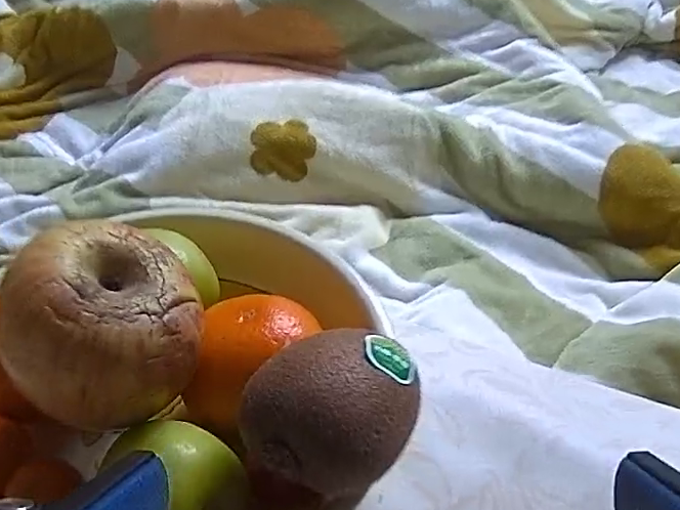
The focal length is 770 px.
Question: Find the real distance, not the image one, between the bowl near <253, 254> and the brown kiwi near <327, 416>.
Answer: Approx. 12.8 cm.

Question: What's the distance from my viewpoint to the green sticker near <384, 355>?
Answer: Approx. 23.0 cm.

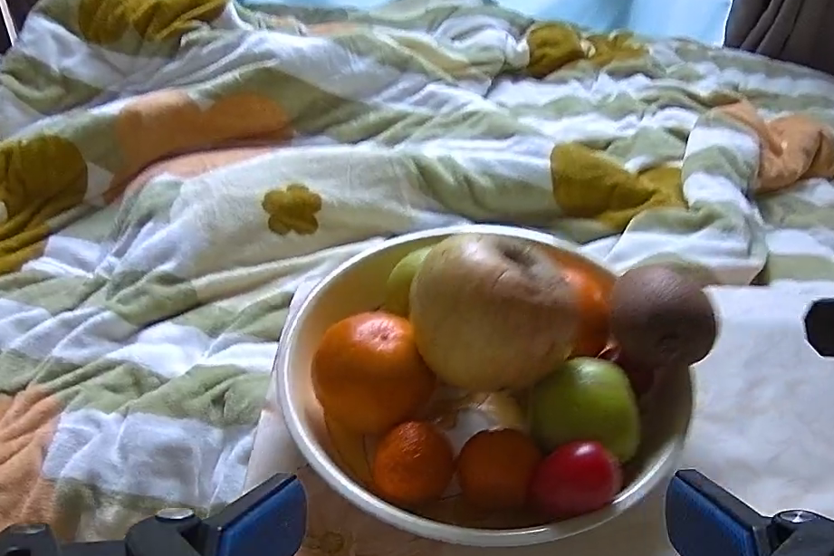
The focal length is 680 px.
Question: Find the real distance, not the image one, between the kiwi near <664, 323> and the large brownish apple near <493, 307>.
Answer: Approx. 8.7 cm.

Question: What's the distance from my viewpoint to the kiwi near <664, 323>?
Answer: Approx. 29.1 cm.

